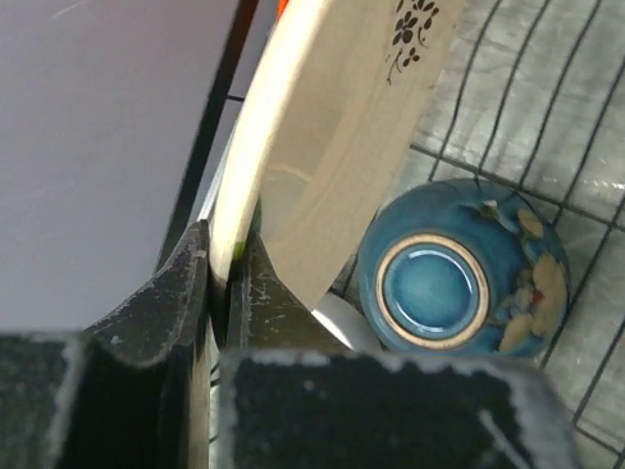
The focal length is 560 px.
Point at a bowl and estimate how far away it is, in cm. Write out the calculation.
Position in the image: (461, 254)
Edges: (358, 264), (568, 270)
Size in the image = sqrt((568 - 358)^2 + (270 - 264)^2) = 210 px
Physical size: about 11.4 cm
Distance = focal length * physical size / size in the image = 560 * 11.4 / 210 = 30.4 cm
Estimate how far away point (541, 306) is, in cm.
28.6
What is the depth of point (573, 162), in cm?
33.5
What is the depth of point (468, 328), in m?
0.283
